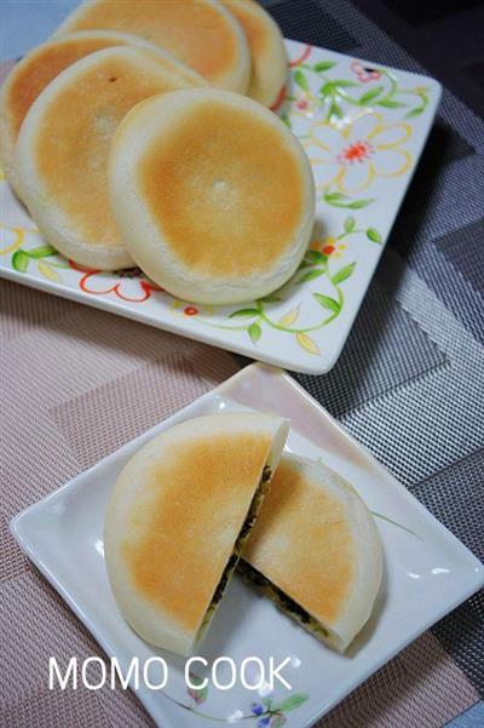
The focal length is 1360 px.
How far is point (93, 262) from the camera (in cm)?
59.0
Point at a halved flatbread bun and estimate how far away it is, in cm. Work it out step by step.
Pixel: (186, 522)
Edges: (138, 631), (235, 413)
Span in the image = sqrt((235 - 138)^2 + (631 - 413)^2) = 239 px
Physical span: about 8.8 cm
Depth = focal length * physical span / span in the image = 1360 * 8.8 / 239 = 50.1 cm
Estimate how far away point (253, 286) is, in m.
0.578
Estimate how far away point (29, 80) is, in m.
0.615
